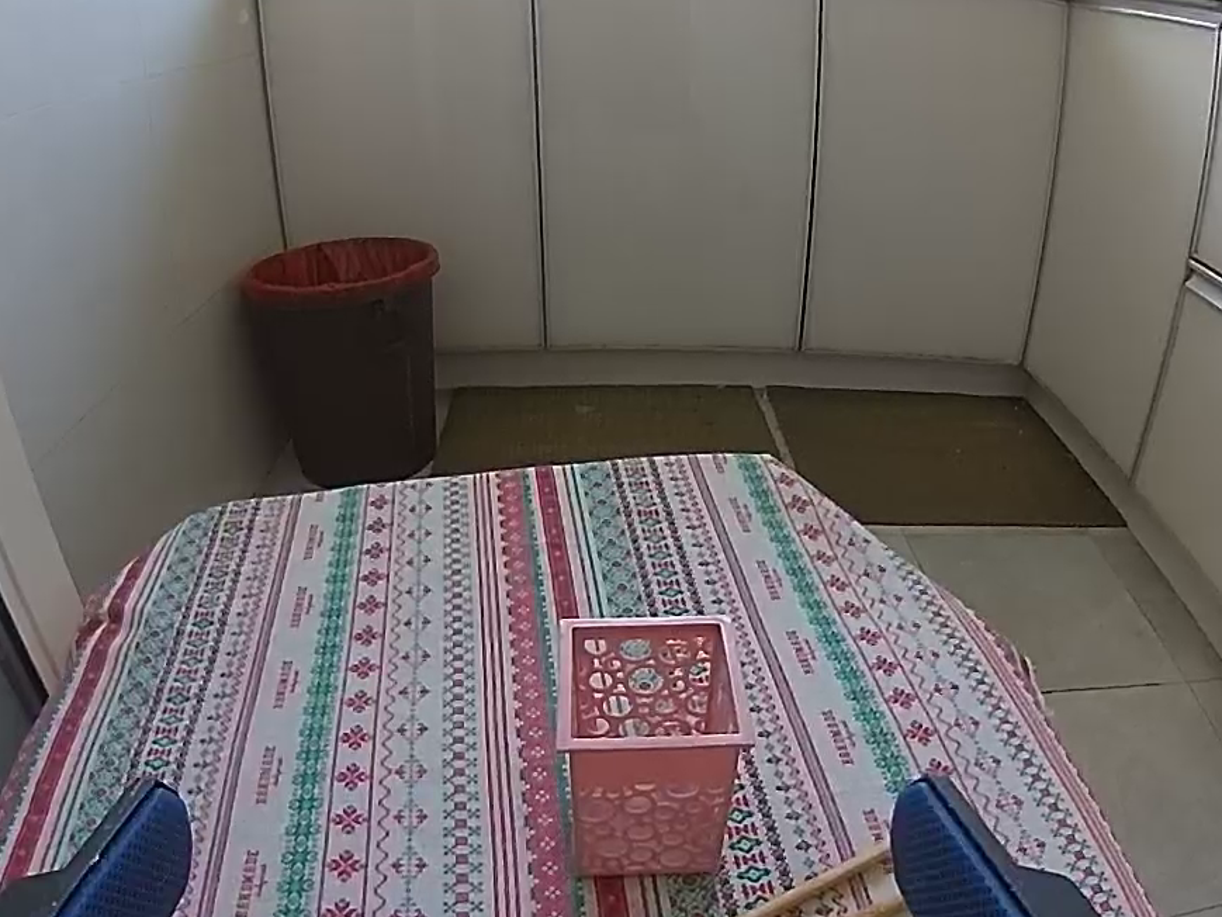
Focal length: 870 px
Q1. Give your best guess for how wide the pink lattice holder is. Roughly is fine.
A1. ~75 millimeters

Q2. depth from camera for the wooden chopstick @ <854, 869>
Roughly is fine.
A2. ~374 millimeters

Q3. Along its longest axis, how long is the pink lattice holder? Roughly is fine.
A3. ~118 millimeters

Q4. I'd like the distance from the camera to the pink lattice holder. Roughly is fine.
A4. ~403 millimeters

